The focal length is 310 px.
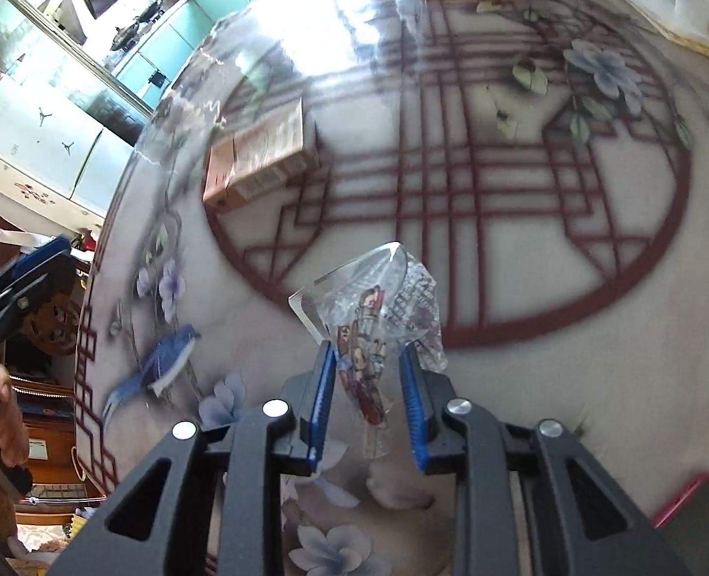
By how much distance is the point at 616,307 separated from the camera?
10.9 cm

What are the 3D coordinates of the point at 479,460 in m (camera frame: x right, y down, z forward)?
(0.027, 0.038, 0.056)

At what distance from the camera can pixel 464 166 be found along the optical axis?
156 mm

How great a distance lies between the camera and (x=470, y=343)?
0.134 meters

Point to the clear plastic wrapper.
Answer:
[385,309]

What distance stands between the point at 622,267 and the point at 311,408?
0.515 ft

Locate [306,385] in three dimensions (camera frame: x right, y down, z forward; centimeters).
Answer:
(-1.5, 3.0, 9.1)

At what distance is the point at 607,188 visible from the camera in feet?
0.398

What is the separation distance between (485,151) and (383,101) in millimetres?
87

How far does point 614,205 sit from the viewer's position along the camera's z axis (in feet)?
0.388

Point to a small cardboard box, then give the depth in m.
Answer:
(261, 157), 0.185 m

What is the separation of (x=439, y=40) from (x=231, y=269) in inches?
9.93

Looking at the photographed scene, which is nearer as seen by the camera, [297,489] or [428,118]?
[297,489]

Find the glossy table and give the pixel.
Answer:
(594, 359)

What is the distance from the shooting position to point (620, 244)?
11.4 centimetres

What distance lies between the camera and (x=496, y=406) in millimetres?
122

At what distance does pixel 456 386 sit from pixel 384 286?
0.063 m

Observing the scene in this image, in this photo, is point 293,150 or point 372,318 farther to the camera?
point 293,150

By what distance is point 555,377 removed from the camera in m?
0.115

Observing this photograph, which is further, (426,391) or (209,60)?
(209,60)
